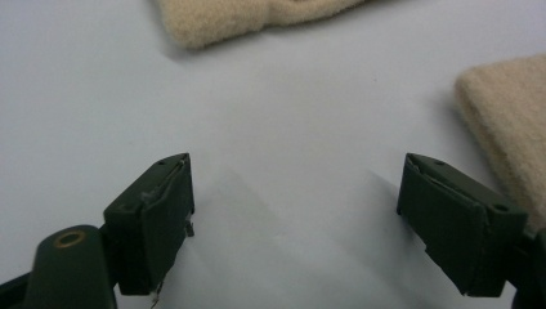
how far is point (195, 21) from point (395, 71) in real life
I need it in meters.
~0.103 m
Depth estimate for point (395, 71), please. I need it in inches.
~5.5 in
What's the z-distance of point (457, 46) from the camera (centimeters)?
~14.9 cm
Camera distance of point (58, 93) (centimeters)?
~13.7 cm
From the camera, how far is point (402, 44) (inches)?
~5.9 in
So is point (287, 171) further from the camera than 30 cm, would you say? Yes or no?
no
